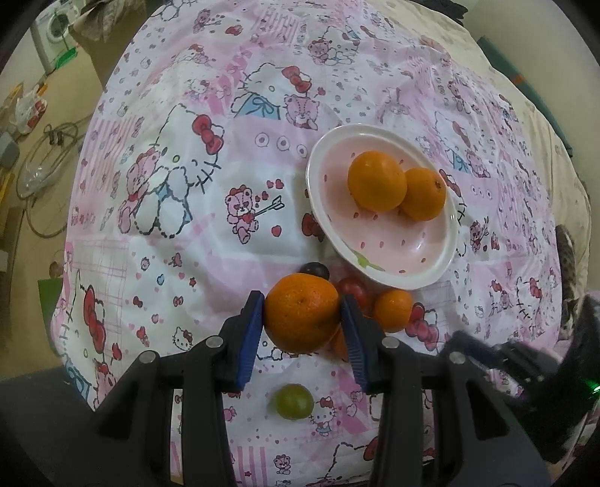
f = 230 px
<question>Please compute the straight-line distance between the spot at (430, 336) and the spot at (234, 151).
A: 47.8 inches B: 99.0 inches C: 23.1 inches D: 11.1 inches</question>
<answer>D</answer>
<question>What is the depth value of the spot at (390, 162)?
A: 8.1 inches B: 5.6 inches</question>
<answer>A</answer>
<question>Please give distance of the spot at (390, 162) from the spot at (155, 392).
A: 9.4 inches B: 13.7 inches C: 19.8 inches</question>
<answer>A</answer>
<question>Roughly how much farther back than the spot at (185, 293) is the spot at (479, 337)?
A: 1.9 inches B: 0.9 inches</question>
<answer>A</answer>
<question>depth from camera for the spot at (234, 151)
A: 3.9 inches B: 8.2 inches C: 5.7 inches</question>
<answer>B</answer>
<question>Could you estimate how far the spot at (301, 79) is from the camera?
A: 10.3 inches B: 1.6 inches C: 3.0 inches D: 5.6 inches</question>
<answer>A</answer>
<question>How much more remote from the camera is the spot at (430, 336) than the spot at (155, 392)?
A: 11.8 inches B: 6.3 inches C: 41.2 inches D: 22.0 inches</question>
<answer>B</answer>
